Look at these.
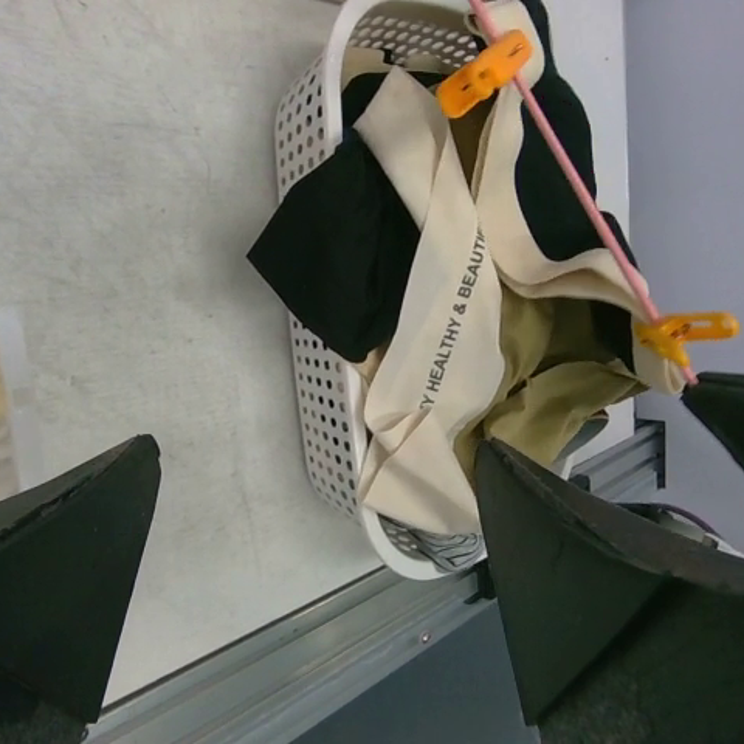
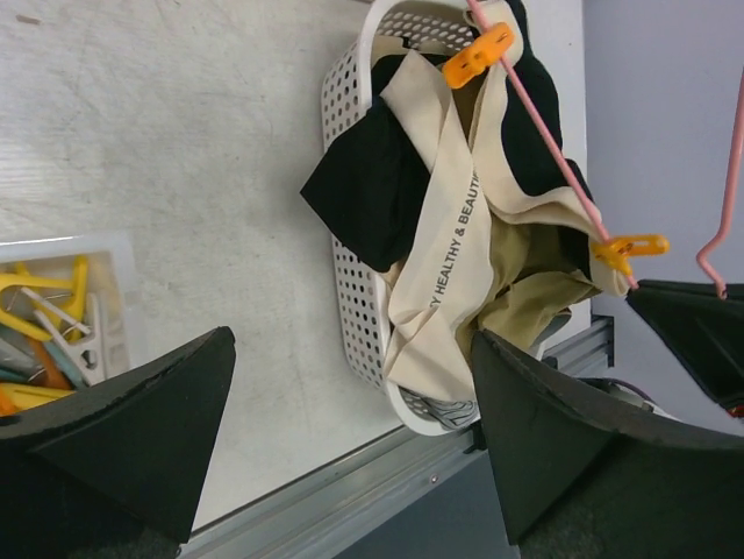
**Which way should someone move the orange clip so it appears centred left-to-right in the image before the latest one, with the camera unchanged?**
left

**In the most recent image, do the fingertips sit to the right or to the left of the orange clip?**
left

